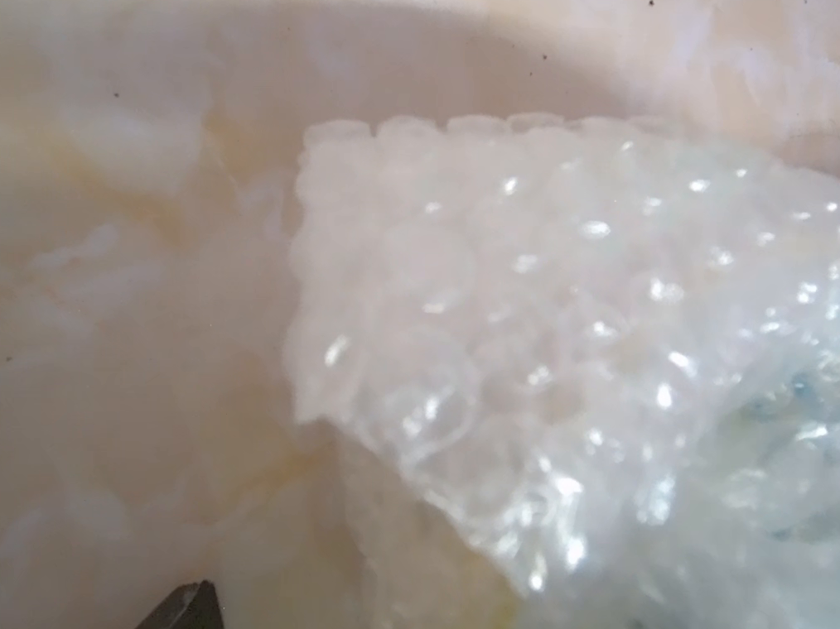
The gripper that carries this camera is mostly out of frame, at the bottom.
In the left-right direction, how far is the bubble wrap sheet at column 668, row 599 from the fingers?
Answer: 0.034m right
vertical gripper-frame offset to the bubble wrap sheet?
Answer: 0.021m up
